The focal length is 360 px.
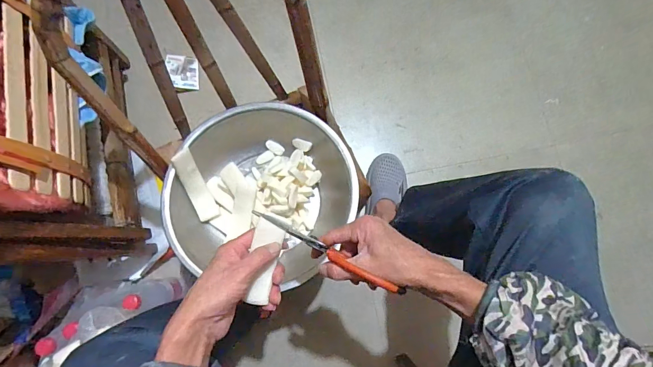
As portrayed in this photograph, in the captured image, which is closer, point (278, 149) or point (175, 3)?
point (175, 3)

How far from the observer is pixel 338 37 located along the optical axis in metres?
1.07

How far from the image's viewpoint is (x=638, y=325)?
1077mm

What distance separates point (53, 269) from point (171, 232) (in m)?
0.36

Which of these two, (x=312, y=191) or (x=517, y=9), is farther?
(x=517, y=9)

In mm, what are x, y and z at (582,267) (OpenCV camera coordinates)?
(288, 94, 407)

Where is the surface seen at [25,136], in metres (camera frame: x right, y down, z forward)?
(-0.460, -0.071, 0.553)

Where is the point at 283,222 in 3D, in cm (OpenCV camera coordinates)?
(-5.5, 5.0, 46.5)

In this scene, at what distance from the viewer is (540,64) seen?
104.5cm

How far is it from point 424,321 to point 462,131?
1.718ft

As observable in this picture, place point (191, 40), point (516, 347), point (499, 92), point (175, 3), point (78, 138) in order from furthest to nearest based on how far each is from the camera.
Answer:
point (499, 92) > point (78, 138) > point (191, 40) > point (175, 3) > point (516, 347)

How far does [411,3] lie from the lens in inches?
42.86

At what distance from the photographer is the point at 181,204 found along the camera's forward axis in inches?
25.93

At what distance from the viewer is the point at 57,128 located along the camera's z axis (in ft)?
2.04

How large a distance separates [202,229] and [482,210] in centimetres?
48.4

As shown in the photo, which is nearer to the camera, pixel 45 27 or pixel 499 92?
pixel 45 27

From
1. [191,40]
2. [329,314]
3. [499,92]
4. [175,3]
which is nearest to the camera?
[175,3]

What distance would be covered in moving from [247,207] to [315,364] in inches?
19.22

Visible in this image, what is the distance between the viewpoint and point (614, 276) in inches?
44.23

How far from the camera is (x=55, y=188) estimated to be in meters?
0.58

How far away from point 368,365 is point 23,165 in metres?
0.82

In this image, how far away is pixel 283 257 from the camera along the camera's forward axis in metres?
0.69

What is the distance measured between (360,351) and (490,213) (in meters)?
0.59
